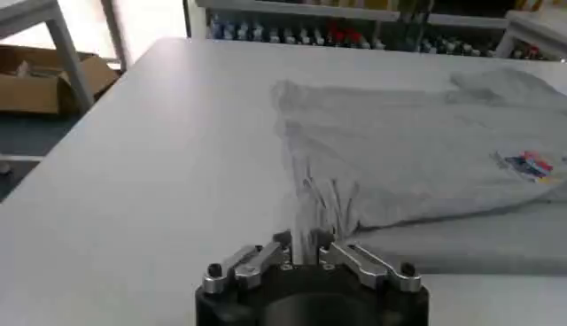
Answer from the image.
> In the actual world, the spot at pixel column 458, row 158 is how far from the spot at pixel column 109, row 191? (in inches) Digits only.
15.4
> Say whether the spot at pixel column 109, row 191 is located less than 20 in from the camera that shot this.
yes
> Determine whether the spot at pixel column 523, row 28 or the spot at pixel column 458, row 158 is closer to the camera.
spot at pixel column 458, row 158
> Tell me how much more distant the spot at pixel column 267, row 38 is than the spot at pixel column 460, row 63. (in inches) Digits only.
29.4
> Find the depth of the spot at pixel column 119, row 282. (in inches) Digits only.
8.3
